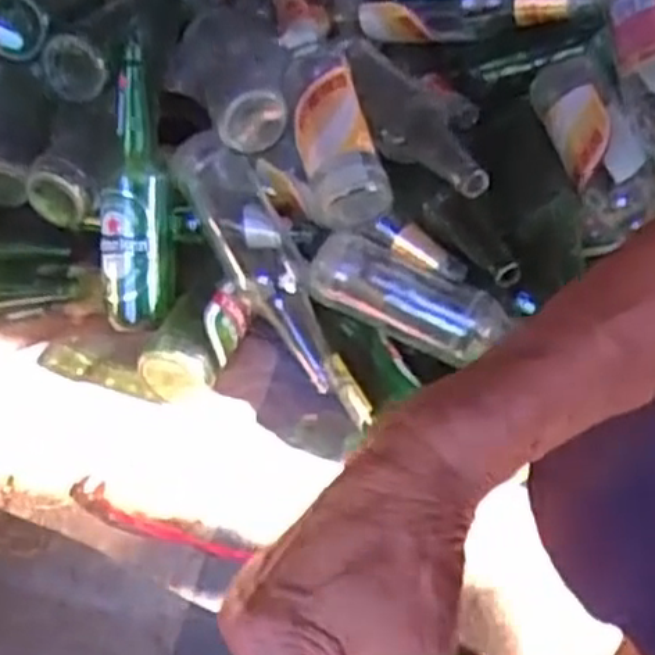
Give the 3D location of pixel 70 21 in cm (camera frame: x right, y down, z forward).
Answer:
(-23.4, -27.6, 86.2)

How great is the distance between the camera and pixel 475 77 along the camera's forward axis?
0.93 m

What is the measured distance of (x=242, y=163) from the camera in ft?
2.93

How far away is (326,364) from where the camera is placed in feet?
2.73

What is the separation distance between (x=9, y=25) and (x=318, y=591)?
2.267ft

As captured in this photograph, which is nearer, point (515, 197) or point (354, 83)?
point (354, 83)

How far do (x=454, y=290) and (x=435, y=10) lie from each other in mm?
313

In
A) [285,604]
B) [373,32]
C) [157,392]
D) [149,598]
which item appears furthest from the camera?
[373,32]

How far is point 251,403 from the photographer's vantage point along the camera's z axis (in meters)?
0.86

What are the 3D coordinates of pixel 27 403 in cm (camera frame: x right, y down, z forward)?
(-28.0, 7.1, 85.4)

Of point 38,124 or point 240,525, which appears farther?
point 38,124

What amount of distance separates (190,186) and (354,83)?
0.580ft

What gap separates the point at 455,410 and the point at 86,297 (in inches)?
25.46

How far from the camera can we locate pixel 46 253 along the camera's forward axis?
94.0 cm

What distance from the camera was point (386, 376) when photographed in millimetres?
842

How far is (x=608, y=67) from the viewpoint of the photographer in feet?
2.88

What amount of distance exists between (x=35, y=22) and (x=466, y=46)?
0.40 m

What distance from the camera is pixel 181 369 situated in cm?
80.5

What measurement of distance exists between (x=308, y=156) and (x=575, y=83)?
0.842ft

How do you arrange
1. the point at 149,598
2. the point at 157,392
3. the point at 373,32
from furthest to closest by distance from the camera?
the point at 373,32 > the point at 157,392 > the point at 149,598

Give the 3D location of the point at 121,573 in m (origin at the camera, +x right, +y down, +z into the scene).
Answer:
(-0.163, 0.195, 0.716)

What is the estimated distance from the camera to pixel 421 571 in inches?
11.37

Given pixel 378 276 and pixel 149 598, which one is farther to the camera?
pixel 378 276
